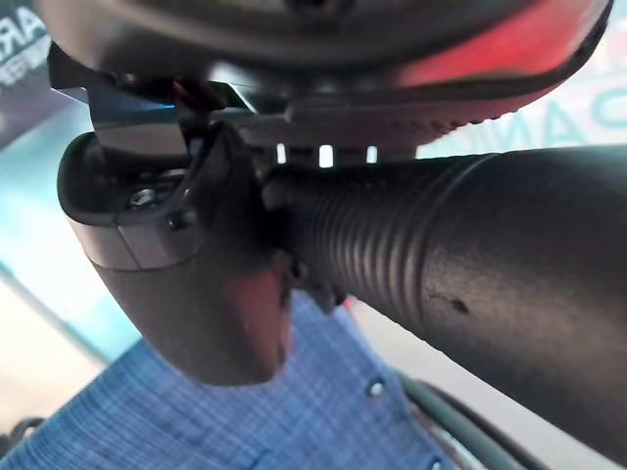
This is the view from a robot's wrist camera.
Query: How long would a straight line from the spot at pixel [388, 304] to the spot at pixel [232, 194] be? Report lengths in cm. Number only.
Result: 3.9
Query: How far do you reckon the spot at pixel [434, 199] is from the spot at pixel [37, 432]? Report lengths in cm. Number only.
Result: 20.3
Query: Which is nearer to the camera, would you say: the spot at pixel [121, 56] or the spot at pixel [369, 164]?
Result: spot at pixel [121, 56]
